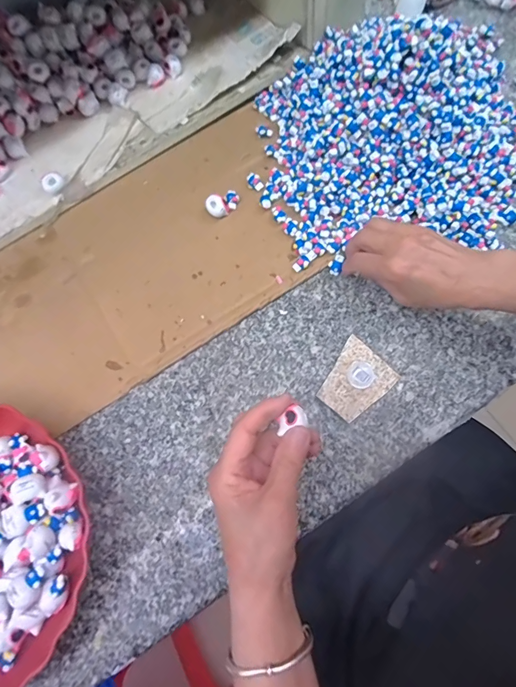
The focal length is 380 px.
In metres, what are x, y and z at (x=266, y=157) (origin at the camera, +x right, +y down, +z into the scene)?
(0.010, -0.230, 0.472)

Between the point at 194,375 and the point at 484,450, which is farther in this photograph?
the point at 484,450

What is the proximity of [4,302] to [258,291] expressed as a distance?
0.288 meters

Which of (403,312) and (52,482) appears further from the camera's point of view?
(403,312)

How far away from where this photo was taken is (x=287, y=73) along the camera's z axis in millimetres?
494

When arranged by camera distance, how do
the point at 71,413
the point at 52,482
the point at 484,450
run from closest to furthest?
the point at 52,482, the point at 71,413, the point at 484,450

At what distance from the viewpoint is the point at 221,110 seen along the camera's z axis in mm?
487

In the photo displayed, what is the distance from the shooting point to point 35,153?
49.1 cm

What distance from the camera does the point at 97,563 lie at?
345 millimetres

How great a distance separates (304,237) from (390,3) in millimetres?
458

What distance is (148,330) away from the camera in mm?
410

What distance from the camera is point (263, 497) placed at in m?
0.252

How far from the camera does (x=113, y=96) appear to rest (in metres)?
0.496

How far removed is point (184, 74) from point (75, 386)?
1.424ft

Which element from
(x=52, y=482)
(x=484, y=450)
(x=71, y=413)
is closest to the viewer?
(x=52, y=482)

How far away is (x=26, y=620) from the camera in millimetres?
311

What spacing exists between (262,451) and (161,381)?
145 millimetres

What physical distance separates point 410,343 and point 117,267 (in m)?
0.332

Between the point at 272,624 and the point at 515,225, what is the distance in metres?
0.457

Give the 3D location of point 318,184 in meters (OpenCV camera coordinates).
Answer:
(0.068, -0.181, 0.434)

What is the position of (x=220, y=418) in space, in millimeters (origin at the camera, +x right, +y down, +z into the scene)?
(-37, 75, 380)

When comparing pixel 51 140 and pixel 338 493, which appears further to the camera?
pixel 51 140

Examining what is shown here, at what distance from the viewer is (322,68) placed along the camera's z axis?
1.551ft
